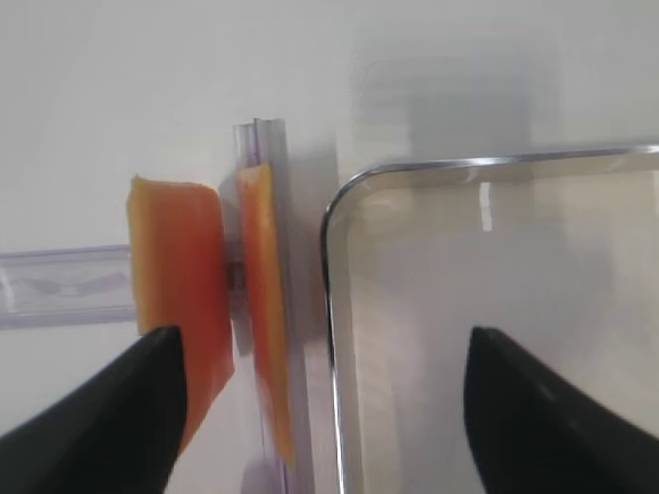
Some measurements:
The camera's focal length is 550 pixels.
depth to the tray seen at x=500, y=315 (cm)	25.0
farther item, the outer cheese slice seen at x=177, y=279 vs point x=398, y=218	point x=398, y=218
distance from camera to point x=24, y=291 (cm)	25.6
